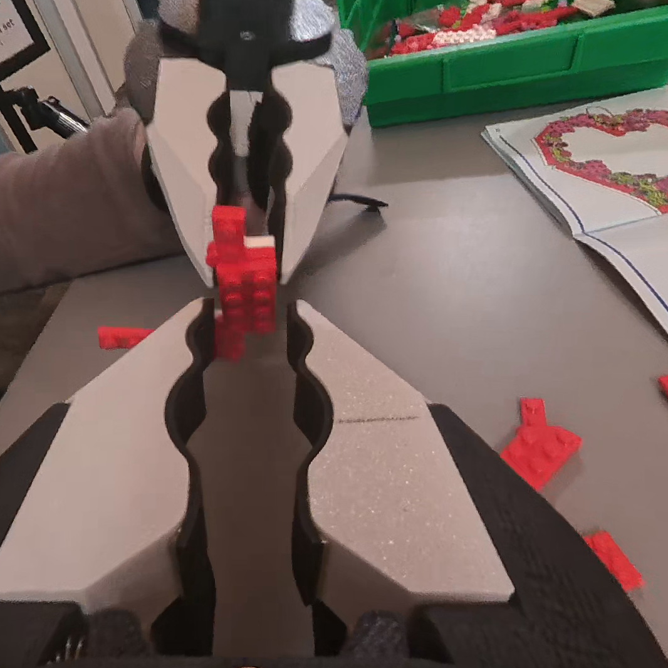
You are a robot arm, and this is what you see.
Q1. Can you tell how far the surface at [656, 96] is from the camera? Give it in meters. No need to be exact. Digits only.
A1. 0.36

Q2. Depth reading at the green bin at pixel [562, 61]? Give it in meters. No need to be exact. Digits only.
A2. 0.35

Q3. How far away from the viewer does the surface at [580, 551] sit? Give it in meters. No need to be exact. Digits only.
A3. 0.07

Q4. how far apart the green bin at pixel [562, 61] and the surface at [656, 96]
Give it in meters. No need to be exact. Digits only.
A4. 0.07

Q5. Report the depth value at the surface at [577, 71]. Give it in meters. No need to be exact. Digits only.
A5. 0.35

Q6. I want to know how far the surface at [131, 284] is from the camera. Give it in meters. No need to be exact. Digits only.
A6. 0.31

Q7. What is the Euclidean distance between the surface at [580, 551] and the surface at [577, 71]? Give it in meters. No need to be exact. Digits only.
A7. 0.35

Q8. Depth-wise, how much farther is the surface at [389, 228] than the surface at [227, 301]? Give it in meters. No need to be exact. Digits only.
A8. 0.17

